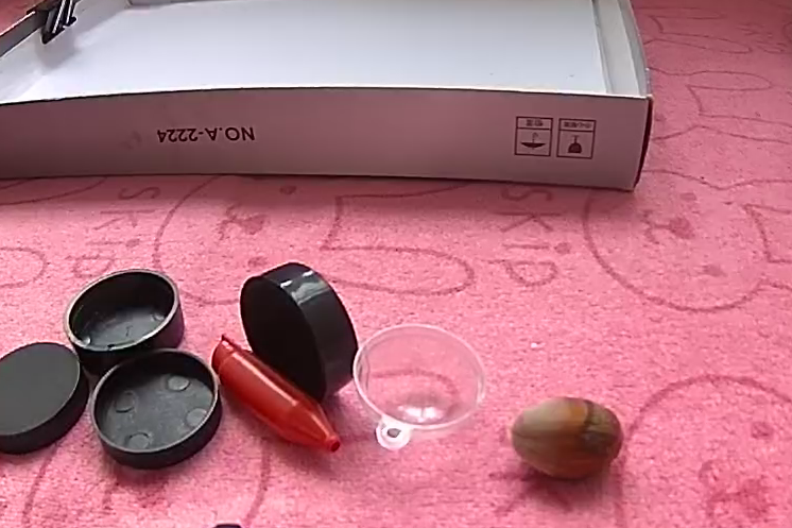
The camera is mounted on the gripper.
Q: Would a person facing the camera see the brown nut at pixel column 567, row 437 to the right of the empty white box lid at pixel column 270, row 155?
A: no
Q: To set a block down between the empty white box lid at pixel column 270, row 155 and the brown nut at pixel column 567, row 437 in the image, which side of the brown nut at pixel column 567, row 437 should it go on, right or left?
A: left
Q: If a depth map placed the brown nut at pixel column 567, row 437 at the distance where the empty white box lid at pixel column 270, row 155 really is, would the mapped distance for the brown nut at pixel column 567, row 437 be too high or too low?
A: too high
